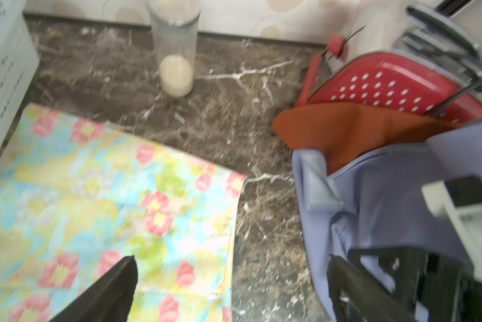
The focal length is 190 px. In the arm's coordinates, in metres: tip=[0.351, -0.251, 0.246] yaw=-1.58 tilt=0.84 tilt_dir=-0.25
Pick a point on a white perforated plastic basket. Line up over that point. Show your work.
White perforated plastic basket: at (10, 72)
Going straight down, the gripper lands at: (195, 241)
Offset right in the image ≈ -0.285 m
Offset up in the image ≈ 0.222 m
Image right, in the arm's axes = (cos(yaw), sin(yaw)) = (cos(-1.58), sin(-1.58)) = (-0.009, -1.000)
Image up, in the arm's axes = (-sin(yaw), cos(yaw)) = (1.000, -0.009)
Move = offset right · image right + offset up · image up = -0.285 · (-0.009, -1.000) + 0.222 · (1.000, -0.009) = (0.225, 0.283) m
New position = tip + move = (0.351, -0.251) + (0.225, 0.283) = (0.576, 0.032) m
Length of the move = √(0.225² + 0.283²) = 0.362 m
Already lined up (within 0.02 m)? 0.362 ≥ 0.02, so no
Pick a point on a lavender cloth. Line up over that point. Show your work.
Lavender cloth: at (384, 217)
Going straight down, the gripper lands at: (195, 241)
Offset right in the image ≈ 0.320 m
Offset up in the image ≈ 0.034 m
Image right, in the arm's axes = (cos(yaw), sin(yaw)) = (cos(-1.58), sin(-1.58)) = (-0.009, -1.000)
Image up, in the arm's axes = (-sin(yaw), cos(yaw)) = (1.000, -0.009)
Move = offset right · image right + offset up · image up = 0.320 · (-0.009, -1.000) + 0.034 · (1.000, -0.009) = (0.031, -0.320) m
New position = tip + move = (0.351, -0.251) + (0.031, -0.320) = (0.382, -0.571) m
Length of the move = √(0.031² + (-0.320)²) = 0.321 m
Already lined up (within 0.02 m)? 0.321 ≥ 0.02, so no
